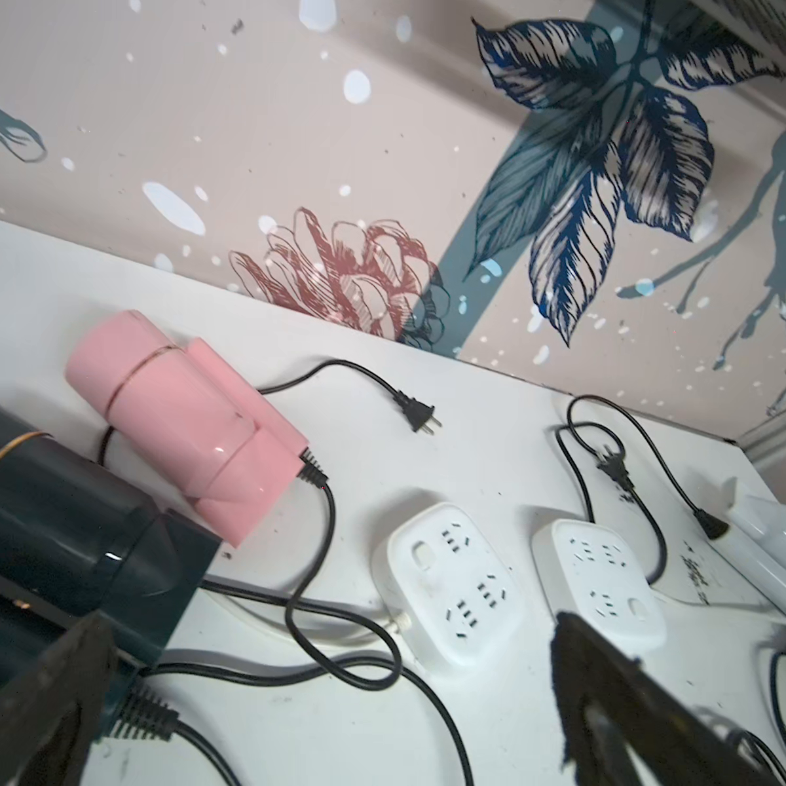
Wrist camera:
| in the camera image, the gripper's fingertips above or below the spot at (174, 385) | below |
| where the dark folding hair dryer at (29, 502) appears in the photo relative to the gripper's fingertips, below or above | above |
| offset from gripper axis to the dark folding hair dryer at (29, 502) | left: 14.6 centimetres, down: 5.8 centimetres |
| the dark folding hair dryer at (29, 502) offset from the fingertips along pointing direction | 10.6 centimetres |
